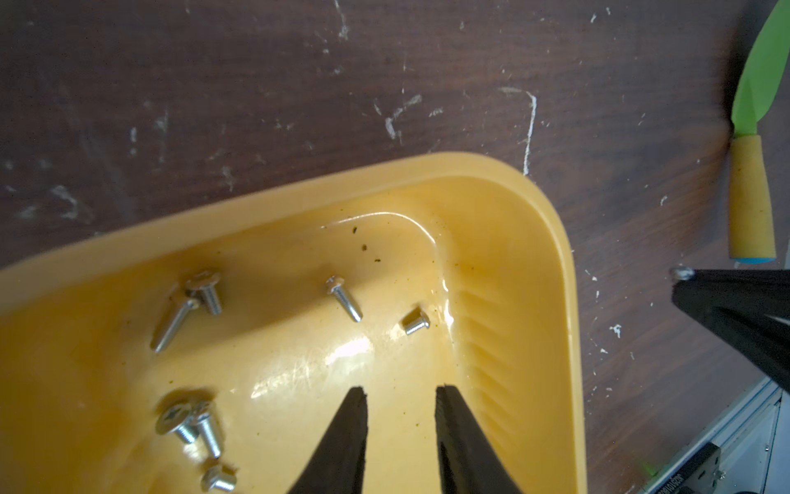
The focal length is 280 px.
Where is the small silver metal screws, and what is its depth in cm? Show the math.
Pixel: (344, 296)
Opposite edges: (331, 277), (356, 322)
Apparent size = √((356 - 331)² + (322 - 277)²) = 51 px
Physical size ≈ 2.3 cm
Distance from the camera = focal length · physical size / apparent size = 280 · 2.3 / 51 = 12.6 cm
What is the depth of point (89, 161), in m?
0.09
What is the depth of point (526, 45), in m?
0.15
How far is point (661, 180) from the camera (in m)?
0.22
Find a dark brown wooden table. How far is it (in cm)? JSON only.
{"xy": [256, 85], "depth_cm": 10.6}
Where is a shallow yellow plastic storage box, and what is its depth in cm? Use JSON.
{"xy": [513, 256], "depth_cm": 10.7}
